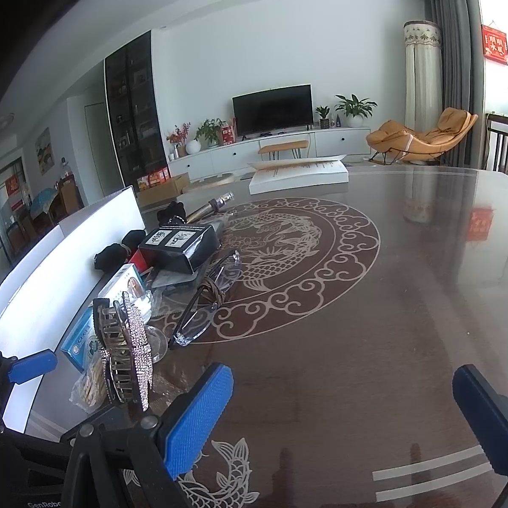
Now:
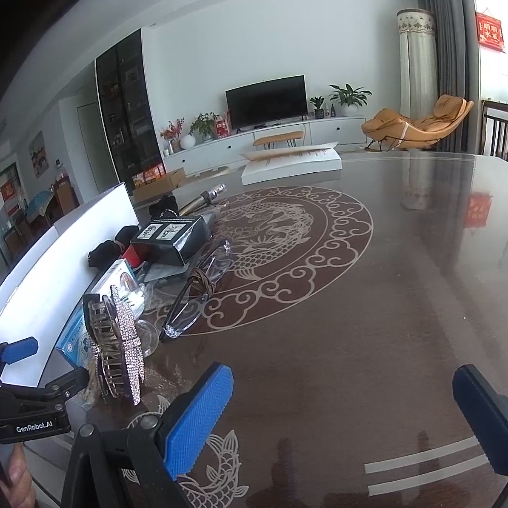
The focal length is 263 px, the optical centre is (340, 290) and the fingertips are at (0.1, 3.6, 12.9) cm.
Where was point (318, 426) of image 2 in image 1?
[324, 435]
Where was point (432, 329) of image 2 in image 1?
[435, 344]
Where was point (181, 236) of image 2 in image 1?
[190, 244]
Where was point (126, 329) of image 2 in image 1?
[136, 335]
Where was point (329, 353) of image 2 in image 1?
[337, 365]
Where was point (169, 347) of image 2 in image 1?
[177, 354]
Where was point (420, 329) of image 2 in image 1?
[424, 344]
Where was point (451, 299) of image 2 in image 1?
[452, 315]
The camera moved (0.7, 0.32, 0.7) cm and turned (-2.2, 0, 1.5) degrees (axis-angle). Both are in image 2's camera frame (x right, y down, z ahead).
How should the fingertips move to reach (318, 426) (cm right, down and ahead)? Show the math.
Match in image 1: (324, 435)
Lens distortion: too large to triangulate
Depth by eye ≈ 14.2 cm
Right of the camera ≈ -1.3 cm
Down from the camera ≈ 8.2 cm
From the fingertips = (right, down, depth) - fingertips = (-1.3, 8.2, 14.2) - (0.1, 3.6, 12.9) = (-1.4, 4.6, 1.3) cm
Would closing now pinch that exact spot? no
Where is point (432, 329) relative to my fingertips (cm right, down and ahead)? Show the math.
Match in image 1: (435, 344)
Lens distortion: small
Without the rotation = (435, 344) rotated by (2.2, 0, -1.5) degrees = (436, 331)
Disparity in x = 436 - 432 = 4 px, too small to triangulate
Depth by eye ≈ 19.0 cm
Right of the camera ≈ 7.0 cm
Down from the camera ≈ 3.0 cm
From the fingertips = (right, down, depth) - fingertips = (7.0, 3.0, 19.0) - (0.1, 3.6, 12.9) = (6.9, -0.6, 6.1) cm
Would closing now pinch that exact spot? no
